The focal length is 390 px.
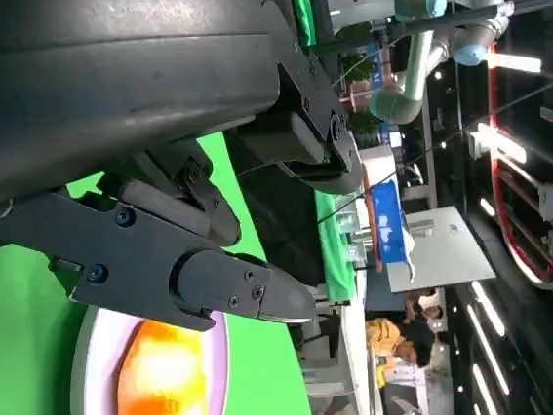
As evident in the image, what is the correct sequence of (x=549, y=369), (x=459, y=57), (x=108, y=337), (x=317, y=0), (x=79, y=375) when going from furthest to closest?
(x=549, y=369) > (x=459, y=57) > (x=317, y=0) > (x=108, y=337) > (x=79, y=375)

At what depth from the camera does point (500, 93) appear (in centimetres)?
524.8

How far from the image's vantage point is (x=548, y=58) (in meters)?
4.681

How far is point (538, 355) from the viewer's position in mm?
4516

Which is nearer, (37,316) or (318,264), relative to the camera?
(37,316)

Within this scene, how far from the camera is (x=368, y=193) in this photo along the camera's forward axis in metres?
1.119

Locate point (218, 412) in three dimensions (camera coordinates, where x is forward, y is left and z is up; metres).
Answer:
(0.350, 0.053, -0.189)

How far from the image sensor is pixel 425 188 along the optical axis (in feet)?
19.073

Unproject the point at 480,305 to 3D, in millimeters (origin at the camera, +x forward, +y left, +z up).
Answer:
(5177, -2810, -1360)

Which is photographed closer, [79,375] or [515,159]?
[79,375]

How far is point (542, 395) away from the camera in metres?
4.747

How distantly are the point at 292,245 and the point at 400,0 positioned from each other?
0.983 m

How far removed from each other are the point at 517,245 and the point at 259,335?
580.5cm

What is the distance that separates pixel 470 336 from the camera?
17.221ft

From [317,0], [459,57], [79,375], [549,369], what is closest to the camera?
[79,375]

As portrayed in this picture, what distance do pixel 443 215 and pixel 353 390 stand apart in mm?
840

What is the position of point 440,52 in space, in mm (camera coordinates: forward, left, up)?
(1599, -693, 661)

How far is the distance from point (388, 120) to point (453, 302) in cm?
460.6

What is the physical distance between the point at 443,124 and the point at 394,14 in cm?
470.4

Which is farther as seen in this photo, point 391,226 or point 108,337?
point 391,226

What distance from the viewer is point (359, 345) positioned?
1.379m

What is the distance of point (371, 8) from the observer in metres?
1.448

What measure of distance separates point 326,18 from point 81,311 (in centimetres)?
116.2
